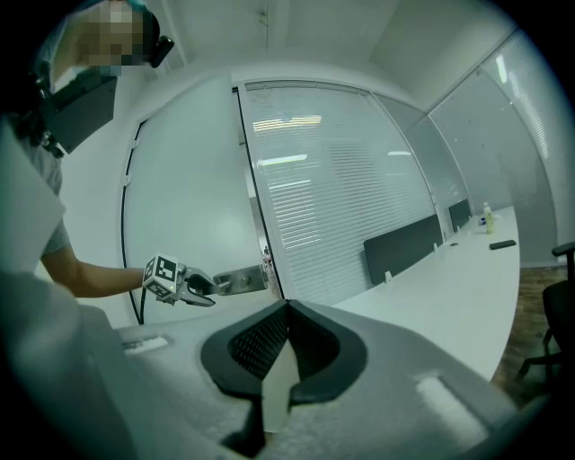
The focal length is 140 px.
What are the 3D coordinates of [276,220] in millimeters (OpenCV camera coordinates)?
(-62, -41, 606)

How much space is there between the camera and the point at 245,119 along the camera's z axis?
66.4 centimetres

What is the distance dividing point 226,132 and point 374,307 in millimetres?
1106

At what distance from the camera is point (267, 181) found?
628 millimetres

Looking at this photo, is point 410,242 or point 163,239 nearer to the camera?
point 163,239

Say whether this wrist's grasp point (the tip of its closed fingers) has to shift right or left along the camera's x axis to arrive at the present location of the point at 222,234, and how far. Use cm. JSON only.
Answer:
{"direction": "left", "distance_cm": 29.3}

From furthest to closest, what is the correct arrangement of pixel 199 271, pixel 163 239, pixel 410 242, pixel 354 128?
pixel 354 128, pixel 410 242, pixel 163 239, pixel 199 271

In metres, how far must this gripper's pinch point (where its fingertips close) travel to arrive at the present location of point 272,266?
0.490

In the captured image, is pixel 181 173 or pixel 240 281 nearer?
pixel 240 281

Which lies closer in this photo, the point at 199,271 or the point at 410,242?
the point at 199,271

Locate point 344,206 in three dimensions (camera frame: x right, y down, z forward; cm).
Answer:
(27.7, -12.0, 65.6)

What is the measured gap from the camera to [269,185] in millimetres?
627

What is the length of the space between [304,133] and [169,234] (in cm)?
90.9

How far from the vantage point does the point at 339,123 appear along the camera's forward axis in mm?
740

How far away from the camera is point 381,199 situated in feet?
2.258

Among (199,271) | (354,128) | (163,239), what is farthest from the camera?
(354,128)

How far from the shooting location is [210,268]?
53.8 cm

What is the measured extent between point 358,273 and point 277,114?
3.403ft

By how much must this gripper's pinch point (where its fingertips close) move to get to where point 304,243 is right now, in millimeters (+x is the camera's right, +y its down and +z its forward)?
(71, 12, 501)

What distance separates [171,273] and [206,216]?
38.8 centimetres

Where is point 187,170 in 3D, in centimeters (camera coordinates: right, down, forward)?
(-53.9, -31.3, 57.9)

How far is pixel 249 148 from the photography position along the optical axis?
0.633 m

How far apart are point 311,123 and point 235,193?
63.9cm

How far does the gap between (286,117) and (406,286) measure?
3.681 feet

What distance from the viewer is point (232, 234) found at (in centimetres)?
57.1

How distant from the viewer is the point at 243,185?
0.602 meters

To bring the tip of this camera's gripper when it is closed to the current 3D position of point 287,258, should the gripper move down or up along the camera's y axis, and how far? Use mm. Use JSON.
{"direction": "down", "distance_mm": 73}
